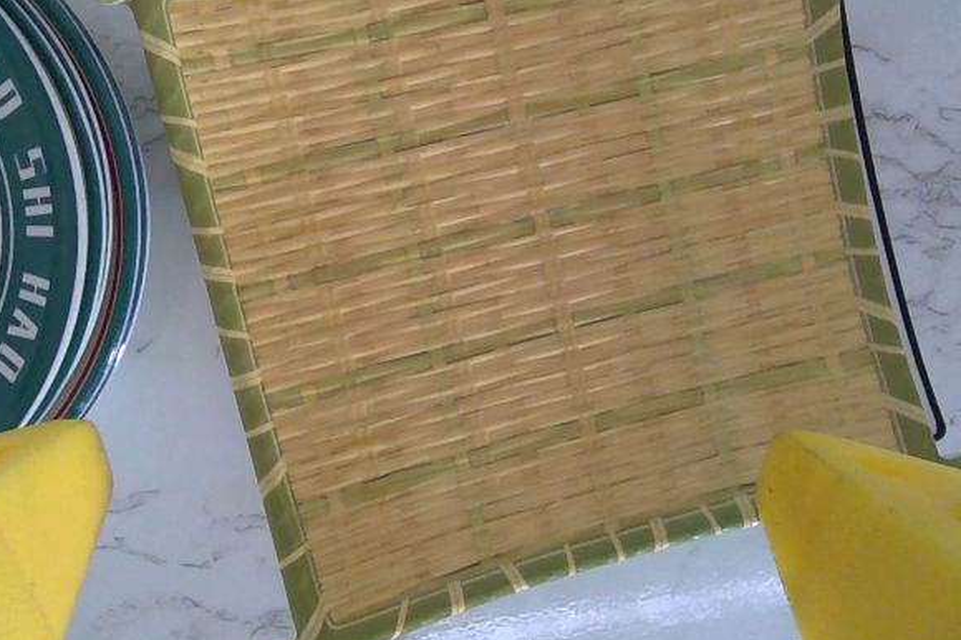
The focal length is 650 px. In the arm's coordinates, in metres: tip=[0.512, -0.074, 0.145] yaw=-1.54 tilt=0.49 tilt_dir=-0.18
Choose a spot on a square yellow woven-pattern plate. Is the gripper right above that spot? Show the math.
Square yellow woven-pattern plate: pixel (521, 163)
Spot straight below the gripper: (398, 339)
Offset right in the image ≈ 0.038 m
Offset up in the image ≈ 0.056 m
Image right, in the arm's axes = (cos(yaw), sin(yaw)) = (cos(-1.54), sin(-1.54)) = (0.031, -1.000)
Image up, in the arm's axes = (-sin(yaw), cos(yaw)) = (1.000, 0.031)
Move = offset right * image right + offset up * image up = 0.038 * (0.031, -1.000) + 0.056 * (1.000, 0.031) = (0.057, -0.036) m
New position = tip + move = (0.512, -0.074) + (0.057, -0.036) = (0.569, -0.110) m
Distance to move = sqrt(0.057^2 + (-0.036)^2) = 0.067 m
Lined up (within 0.02 m)? 0.067 >= 0.02, so no
